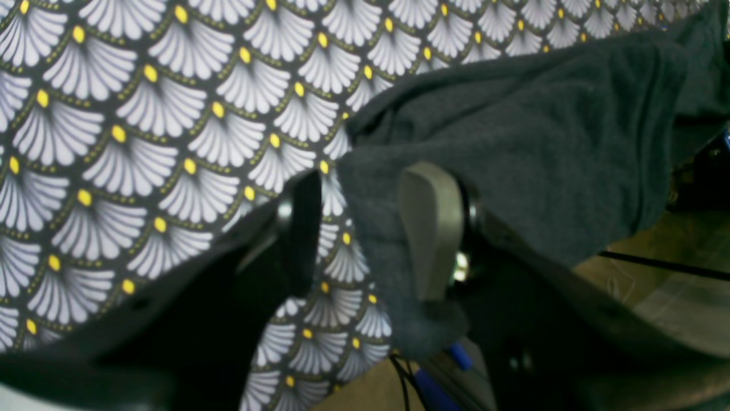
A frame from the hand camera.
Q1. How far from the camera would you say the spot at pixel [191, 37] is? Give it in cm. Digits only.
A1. 13.1

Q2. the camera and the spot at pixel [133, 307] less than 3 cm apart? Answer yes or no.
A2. no

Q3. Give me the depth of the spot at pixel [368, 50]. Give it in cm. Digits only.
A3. 16.1

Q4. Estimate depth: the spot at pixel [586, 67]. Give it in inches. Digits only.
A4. 6.9

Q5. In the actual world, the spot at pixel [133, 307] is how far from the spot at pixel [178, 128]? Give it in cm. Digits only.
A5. 9.9

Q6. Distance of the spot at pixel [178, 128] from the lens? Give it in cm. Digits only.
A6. 13.2

